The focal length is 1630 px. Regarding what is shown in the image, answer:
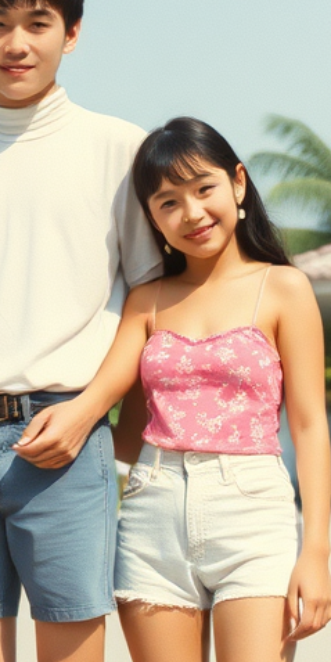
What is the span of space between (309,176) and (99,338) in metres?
31.9

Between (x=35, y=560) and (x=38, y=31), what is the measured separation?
104cm

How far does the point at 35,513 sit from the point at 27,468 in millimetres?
88

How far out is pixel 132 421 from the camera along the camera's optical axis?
3285mm

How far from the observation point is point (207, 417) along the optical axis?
3.07 metres

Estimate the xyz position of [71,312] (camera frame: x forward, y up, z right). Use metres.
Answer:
(3.21, 0.04, -0.19)

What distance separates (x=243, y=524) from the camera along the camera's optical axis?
3007 millimetres

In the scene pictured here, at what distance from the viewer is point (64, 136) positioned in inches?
131

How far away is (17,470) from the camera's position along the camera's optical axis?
3.14 meters

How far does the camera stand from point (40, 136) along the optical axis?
131 inches

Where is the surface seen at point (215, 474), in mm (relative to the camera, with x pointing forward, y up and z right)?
(3040, -268, 94)

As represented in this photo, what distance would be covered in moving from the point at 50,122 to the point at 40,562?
2.93 ft

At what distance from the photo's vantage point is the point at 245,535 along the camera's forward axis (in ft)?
9.85

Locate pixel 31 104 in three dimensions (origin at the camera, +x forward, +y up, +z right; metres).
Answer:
(3.33, 0.46, -0.27)

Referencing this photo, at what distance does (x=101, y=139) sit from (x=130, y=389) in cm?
51

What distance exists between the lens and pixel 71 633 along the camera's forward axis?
10.3ft

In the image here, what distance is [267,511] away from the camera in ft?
9.97

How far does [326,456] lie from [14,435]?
602mm
